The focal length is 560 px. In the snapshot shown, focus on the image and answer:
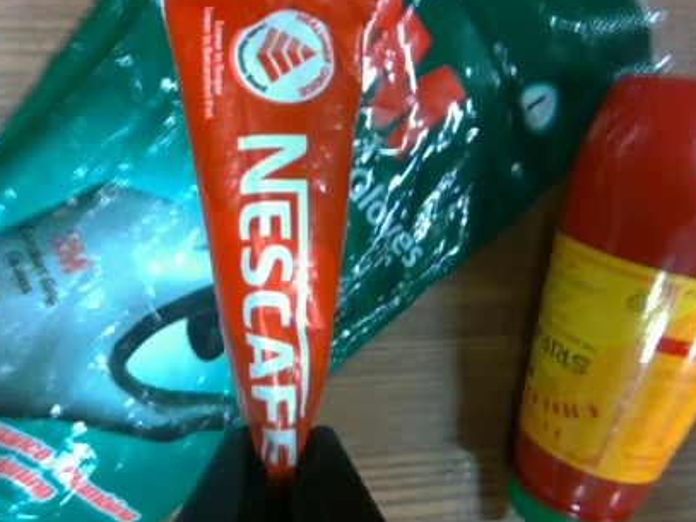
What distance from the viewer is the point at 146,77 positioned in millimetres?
148

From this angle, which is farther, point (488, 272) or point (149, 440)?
point (488, 272)

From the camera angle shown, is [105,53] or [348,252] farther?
[348,252]

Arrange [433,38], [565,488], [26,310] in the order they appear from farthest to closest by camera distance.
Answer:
1. [565,488]
2. [433,38]
3. [26,310]

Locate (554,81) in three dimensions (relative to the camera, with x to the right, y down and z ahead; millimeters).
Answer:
(66, -58, 187)

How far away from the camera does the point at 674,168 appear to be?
0.512 ft

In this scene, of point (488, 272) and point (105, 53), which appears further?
point (488, 272)

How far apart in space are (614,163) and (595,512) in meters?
0.115

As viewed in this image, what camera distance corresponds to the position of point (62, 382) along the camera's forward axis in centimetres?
15.2

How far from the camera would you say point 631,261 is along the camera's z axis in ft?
0.539

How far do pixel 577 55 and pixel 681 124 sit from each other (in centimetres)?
4.6

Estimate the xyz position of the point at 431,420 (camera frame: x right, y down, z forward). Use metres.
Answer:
(0.031, 0.060, 0.214)

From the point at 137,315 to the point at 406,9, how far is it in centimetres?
11.9

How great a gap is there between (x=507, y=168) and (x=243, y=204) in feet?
0.432

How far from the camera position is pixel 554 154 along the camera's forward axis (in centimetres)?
19.5

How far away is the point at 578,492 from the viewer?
0.192 m

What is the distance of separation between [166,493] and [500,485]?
0.133m

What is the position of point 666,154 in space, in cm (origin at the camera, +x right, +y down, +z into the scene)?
(8.3, -2.8, 15.7)

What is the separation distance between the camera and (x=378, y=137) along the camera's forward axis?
0.554ft

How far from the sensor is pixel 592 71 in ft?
0.625

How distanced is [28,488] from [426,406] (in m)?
0.138

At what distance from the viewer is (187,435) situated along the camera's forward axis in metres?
0.174

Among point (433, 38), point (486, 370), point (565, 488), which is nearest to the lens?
point (433, 38)
